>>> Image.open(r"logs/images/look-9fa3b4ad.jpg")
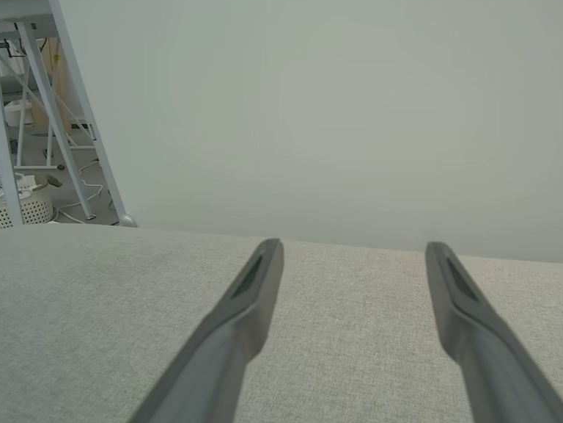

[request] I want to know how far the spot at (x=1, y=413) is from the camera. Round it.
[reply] 11 in.
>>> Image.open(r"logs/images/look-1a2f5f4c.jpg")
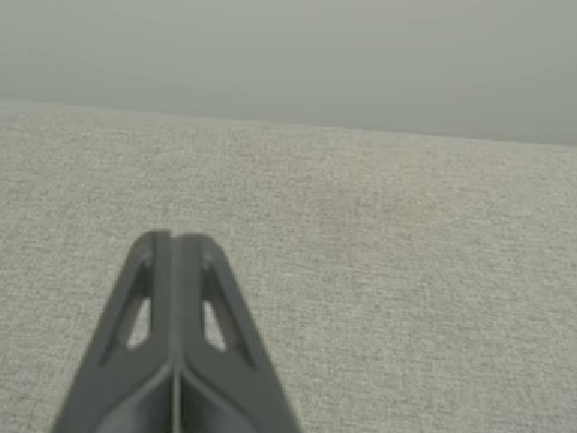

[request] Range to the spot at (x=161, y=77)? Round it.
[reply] 26 in.
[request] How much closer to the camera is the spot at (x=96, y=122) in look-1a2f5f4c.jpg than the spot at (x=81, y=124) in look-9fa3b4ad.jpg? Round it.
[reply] 104 in.
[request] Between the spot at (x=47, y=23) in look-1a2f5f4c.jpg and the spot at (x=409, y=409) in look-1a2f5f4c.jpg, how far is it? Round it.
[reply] 20 in.
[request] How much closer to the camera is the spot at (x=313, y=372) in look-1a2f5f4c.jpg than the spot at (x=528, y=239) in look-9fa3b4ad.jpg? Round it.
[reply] 10 in.
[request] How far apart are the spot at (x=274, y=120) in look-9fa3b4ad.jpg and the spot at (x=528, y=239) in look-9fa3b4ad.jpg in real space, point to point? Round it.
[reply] 19 in.
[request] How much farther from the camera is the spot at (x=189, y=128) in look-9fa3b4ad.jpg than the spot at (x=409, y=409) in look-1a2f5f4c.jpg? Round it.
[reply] 18 in.
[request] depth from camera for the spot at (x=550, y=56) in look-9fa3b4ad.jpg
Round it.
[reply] 17 in.
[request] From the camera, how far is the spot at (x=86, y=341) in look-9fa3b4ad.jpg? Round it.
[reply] 13 in.
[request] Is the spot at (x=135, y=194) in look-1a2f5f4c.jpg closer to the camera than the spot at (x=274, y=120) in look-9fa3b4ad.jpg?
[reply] Yes.
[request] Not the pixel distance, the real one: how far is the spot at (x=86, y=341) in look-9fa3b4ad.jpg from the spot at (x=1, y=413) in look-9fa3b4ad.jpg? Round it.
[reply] 3 in.
